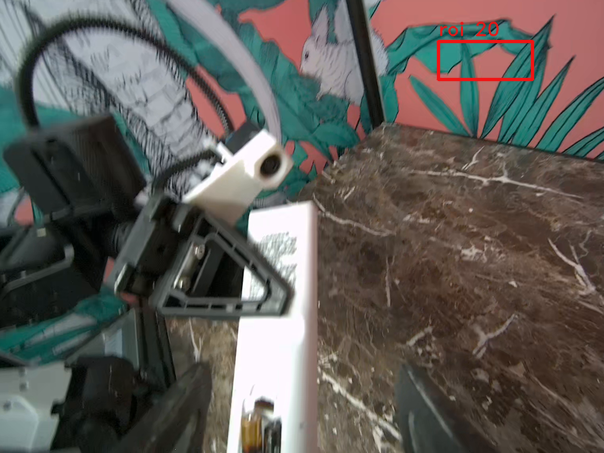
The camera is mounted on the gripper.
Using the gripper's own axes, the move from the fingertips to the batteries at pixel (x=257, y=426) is two centimetres to the left, six centimetres down and two centimetres forward.
